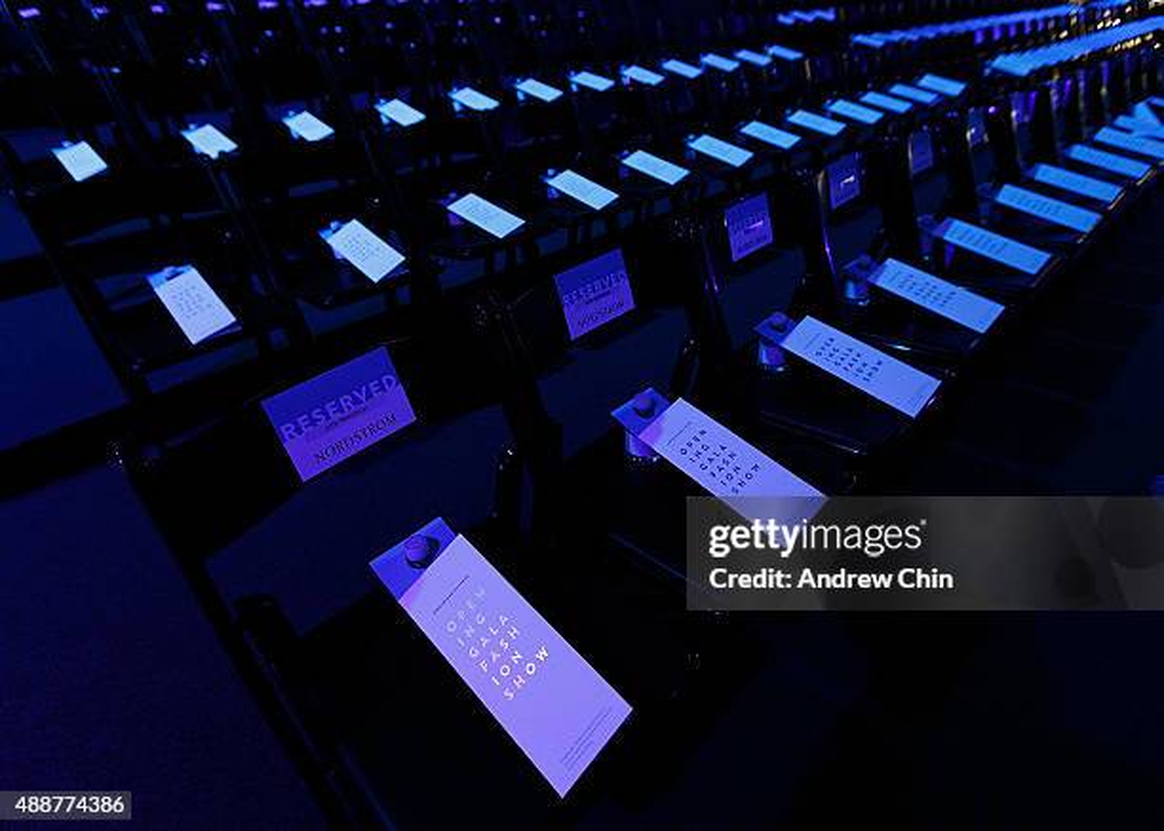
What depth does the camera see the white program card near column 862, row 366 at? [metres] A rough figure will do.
I'd say 1.02 m.
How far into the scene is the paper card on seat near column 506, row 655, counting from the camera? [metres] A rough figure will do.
It's about 0.71 m away.
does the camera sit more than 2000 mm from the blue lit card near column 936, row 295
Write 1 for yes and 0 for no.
0
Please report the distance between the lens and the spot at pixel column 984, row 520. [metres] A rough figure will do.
Estimated at 1.38 m.
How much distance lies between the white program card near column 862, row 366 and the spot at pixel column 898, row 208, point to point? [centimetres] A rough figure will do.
Roughly 61 cm.
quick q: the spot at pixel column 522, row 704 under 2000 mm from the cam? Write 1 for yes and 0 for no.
1
